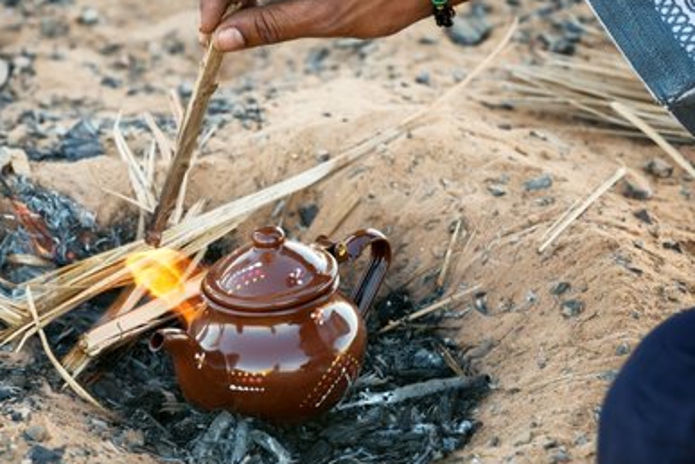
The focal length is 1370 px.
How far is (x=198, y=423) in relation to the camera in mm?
2918

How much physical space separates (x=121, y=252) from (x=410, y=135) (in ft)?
2.81

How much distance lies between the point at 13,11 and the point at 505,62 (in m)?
1.76

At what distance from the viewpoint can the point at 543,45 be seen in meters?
4.40

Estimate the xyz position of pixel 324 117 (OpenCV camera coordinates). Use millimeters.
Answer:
(-64, -314, 3768)

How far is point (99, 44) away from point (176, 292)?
1.86m

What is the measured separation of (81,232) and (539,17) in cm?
196

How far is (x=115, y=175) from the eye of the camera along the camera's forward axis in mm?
3554

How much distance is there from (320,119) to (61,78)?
106cm

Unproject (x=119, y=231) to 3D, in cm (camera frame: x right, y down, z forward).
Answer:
(-57, 0, 343)

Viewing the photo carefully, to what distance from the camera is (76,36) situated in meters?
4.72

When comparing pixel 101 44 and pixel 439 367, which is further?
pixel 101 44

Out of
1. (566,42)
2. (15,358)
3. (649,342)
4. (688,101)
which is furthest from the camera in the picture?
(566,42)

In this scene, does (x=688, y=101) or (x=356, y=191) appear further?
(x=356, y=191)

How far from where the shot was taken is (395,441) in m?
2.85

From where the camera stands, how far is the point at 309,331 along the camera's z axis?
2.76m

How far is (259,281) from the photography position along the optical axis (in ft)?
9.02

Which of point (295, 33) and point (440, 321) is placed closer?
point (295, 33)

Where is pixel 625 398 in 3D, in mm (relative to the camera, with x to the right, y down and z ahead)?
(411, 245, 2021)

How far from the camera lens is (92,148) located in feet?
12.2

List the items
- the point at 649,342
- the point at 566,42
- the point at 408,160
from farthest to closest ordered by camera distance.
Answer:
the point at 566,42
the point at 408,160
the point at 649,342

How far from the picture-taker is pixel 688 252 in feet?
10.6

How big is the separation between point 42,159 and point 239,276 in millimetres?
1123
